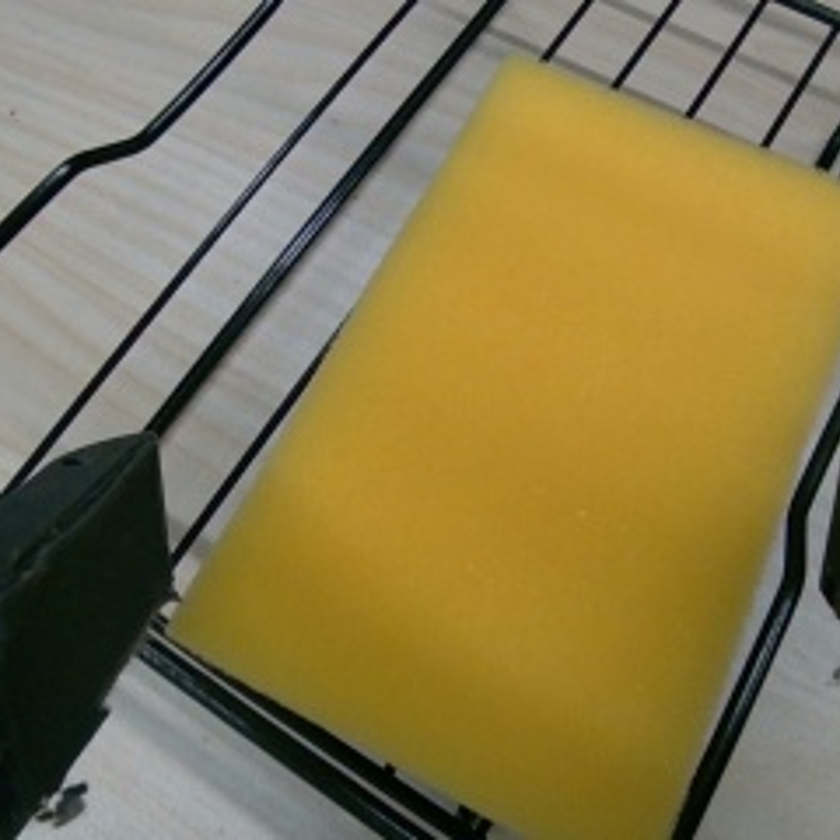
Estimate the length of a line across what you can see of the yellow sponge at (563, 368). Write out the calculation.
Real span ≈ 10.8 cm
Edge pixels: (403, 769), (665, 116)
Apparent span = √((665 − 403)² + (769 − 116)²) = 704 px
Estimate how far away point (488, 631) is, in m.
0.10
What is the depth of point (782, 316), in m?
0.12
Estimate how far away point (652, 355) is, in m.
0.11
